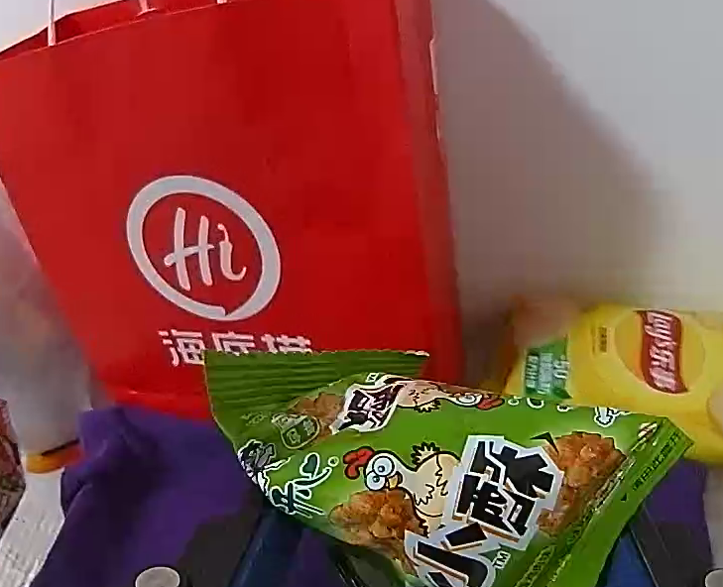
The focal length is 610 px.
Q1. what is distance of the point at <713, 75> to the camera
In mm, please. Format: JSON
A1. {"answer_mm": 283}

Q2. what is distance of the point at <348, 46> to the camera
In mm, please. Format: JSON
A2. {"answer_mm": 210}

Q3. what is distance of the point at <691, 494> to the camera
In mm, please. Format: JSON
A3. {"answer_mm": 272}

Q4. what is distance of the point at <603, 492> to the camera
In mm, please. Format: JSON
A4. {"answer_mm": 85}

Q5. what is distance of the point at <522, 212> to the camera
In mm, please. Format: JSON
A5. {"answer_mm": 365}

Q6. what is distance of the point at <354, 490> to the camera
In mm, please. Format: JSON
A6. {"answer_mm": 94}

